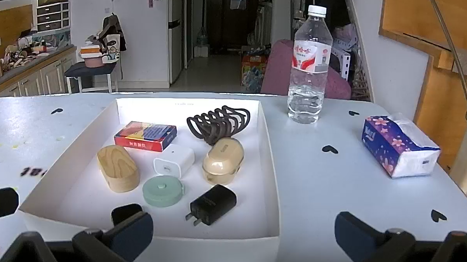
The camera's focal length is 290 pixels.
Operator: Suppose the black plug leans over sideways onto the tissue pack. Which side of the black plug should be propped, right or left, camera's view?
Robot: right
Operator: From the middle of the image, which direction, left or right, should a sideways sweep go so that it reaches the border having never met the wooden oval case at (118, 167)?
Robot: right
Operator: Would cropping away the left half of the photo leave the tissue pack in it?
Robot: yes
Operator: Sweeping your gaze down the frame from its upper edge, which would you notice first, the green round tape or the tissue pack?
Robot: the tissue pack
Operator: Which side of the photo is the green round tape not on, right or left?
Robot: right
